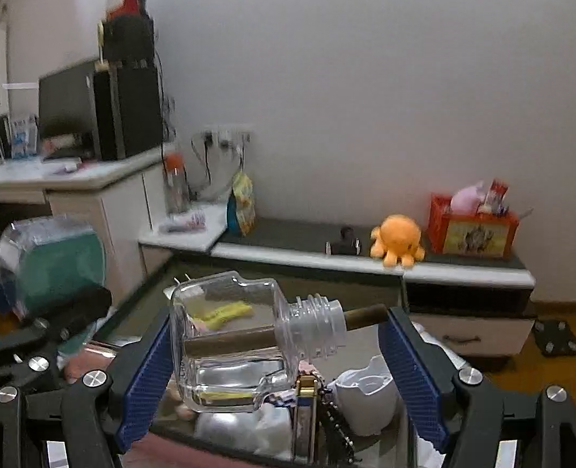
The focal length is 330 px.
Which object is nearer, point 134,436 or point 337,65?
point 134,436

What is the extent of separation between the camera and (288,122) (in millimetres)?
1248

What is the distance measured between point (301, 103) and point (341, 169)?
301 millimetres

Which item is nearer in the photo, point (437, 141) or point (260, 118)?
point (437, 141)

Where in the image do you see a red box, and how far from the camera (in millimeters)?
(474, 230), 1040 millimeters

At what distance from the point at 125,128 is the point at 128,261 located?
1.634ft

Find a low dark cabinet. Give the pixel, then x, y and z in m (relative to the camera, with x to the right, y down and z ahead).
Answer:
(464, 268), at (0.601, 0.118, 1.013)

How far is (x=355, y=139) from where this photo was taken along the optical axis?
3.992 feet

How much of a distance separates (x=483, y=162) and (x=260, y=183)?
0.93 m

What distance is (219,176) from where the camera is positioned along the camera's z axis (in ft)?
4.56

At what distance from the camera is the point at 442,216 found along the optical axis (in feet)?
3.47

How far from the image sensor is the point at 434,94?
1.08m

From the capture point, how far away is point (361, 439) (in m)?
0.22

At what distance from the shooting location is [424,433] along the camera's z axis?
0.227 ft

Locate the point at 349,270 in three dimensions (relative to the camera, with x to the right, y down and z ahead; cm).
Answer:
(6.8, 4.1, 36.0)

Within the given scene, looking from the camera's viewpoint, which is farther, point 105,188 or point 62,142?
point 62,142

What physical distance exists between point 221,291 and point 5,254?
106 mm

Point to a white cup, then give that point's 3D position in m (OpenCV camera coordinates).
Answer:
(367, 396), at (0.056, 0.115, 0.209)

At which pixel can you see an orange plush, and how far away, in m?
(396, 238), 1.034 m

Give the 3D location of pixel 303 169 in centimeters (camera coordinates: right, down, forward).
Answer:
(6.3, -25.7, 131.2)

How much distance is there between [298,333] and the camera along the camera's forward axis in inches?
4.01
